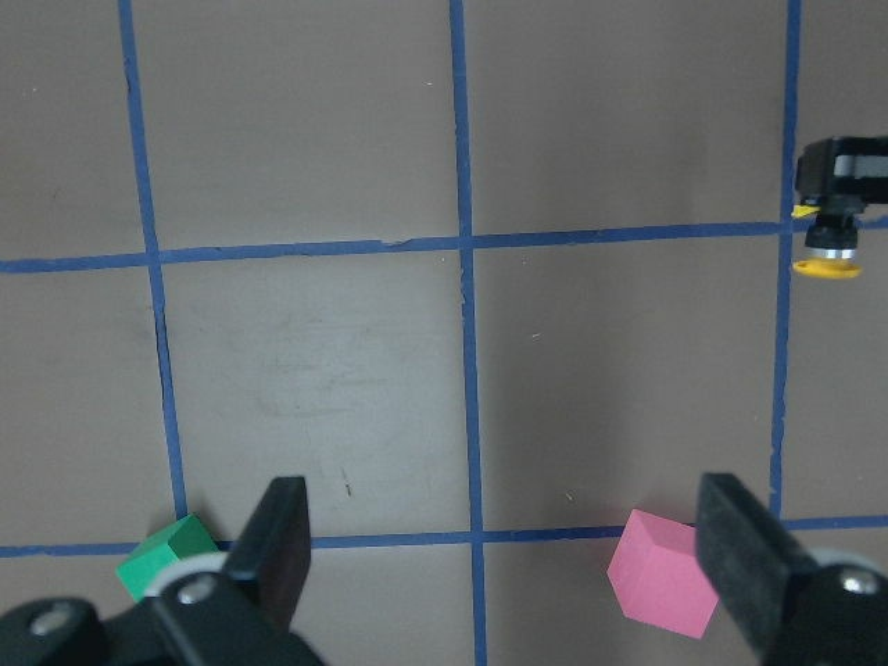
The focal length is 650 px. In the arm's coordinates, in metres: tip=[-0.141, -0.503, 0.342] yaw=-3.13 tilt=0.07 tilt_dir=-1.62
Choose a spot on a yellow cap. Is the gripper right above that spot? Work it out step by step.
Yellow cap: at (827, 269)
Going straight down, the gripper lands at: (478, 321)
Gap right in the picture ≈ 0.191 m
Gap up in the picture ≈ 0.042 m
Picture right, in the arm's axes = (cos(yaw), sin(yaw)) = (cos(-3.13), sin(-3.13)) = (-1.000, -0.012)
Picture up, in the arm's axes = (-sin(yaw), cos(yaw)) = (0.012, -1.000)
Move = gap right · picture right + gap up · picture up = 0.191 · (-1.000, -0.012) + 0.042 · (0.012, -1.000) = (-0.190, -0.044) m
New position = tip + move = (-0.141, -0.503) + (-0.190, -0.044) = (-0.331, -0.547) m
Distance to move = √((-0.190)² + (-0.044)²) = 0.195 m
Lined up (within 0.02 m)? 0.195 ≥ 0.02, so no
